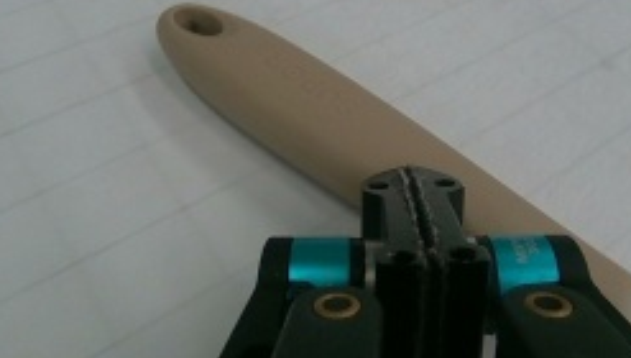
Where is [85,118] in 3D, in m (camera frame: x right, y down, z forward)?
(-0.053, -0.014, 0.133)

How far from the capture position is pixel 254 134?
4.68 inches

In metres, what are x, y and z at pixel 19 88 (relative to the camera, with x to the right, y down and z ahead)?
(-0.070, -0.022, 0.137)

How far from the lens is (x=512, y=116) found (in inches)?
5.37

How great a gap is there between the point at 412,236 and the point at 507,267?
0.55 inches

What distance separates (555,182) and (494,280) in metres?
0.06

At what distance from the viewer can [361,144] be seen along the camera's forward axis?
0.346 ft

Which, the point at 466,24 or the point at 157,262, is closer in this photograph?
the point at 157,262

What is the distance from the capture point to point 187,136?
0.13m

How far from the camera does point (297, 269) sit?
0.271 ft

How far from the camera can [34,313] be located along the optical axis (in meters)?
0.11

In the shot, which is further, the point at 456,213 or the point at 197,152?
the point at 197,152

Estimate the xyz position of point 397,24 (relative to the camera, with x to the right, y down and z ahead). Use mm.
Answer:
(23, -43, 154)

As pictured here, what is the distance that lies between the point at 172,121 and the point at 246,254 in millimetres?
40

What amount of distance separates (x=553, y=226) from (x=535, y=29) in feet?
0.25

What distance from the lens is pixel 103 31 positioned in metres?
0.15

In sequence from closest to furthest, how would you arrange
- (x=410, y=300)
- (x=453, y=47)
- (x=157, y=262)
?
(x=410, y=300), (x=157, y=262), (x=453, y=47)

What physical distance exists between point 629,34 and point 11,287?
0.555 feet

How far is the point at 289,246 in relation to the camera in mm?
86

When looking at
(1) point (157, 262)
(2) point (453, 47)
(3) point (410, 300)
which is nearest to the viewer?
(3) point (410, 300)

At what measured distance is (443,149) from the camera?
107 millimetres

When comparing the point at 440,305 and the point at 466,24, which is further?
the point at 466,24
